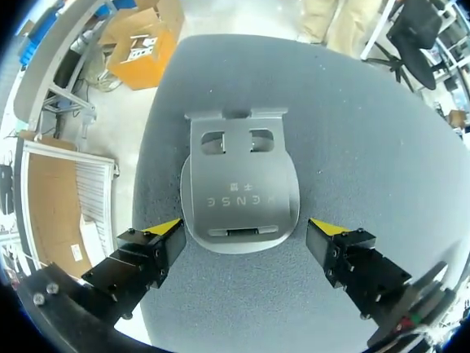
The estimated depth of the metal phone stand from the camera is 10.1 centimeters.
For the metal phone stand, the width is 8.6 centimeters.
